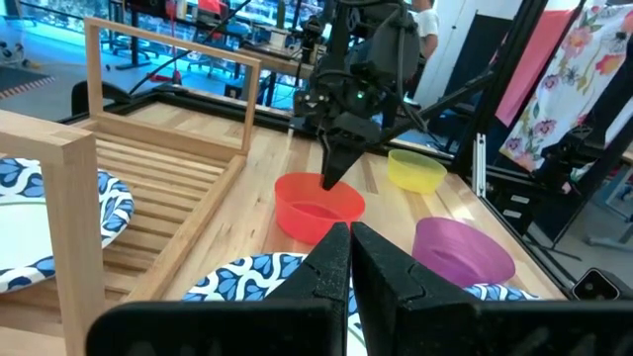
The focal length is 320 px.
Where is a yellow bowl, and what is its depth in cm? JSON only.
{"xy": [416, 172], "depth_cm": 62.0}
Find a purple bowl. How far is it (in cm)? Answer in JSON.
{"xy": [458, 252], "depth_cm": 42.6}
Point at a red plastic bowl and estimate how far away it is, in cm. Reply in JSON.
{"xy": [313, 218], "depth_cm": 37.2}
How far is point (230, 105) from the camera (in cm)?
79.3
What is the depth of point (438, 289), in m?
0.062
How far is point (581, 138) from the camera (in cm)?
74.1
